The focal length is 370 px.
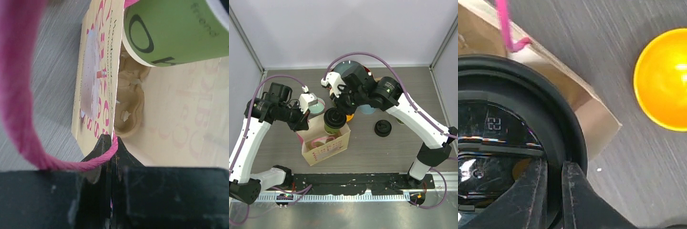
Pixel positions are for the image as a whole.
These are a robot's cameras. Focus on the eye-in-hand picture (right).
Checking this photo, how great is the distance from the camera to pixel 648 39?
0.466 m

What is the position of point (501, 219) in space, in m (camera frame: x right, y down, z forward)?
(-0.016, 0.023, 0.082)

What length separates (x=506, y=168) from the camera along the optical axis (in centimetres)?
14.6

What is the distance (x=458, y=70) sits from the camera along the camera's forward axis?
14.5 centimetres

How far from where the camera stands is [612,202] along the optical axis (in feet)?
1.564

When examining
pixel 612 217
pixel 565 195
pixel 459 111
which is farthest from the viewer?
pixel 459 111

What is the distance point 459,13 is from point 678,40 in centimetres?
24.4

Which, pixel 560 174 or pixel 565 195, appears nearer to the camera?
pixel 565 195

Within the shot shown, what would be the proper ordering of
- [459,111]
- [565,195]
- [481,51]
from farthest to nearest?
1. [481,51]
2. [459,111]
3. [565,195]

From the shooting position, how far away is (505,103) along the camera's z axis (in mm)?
138

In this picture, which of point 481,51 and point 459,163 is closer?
point 459,163

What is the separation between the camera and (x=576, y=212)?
0.088 m

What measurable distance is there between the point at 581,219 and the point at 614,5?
1.357ft

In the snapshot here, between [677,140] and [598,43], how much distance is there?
0.158m

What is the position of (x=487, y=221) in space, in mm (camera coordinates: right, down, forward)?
(-19, 23, 80)

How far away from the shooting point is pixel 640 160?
0.475m

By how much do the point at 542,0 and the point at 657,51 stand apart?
0.154 m

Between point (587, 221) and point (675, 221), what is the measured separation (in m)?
0.436

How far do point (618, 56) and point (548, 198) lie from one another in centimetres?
34.5

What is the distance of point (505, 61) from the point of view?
0.147m

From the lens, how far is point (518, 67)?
0.148 meters

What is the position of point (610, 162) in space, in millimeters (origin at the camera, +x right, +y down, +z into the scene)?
(47, 61, 473)
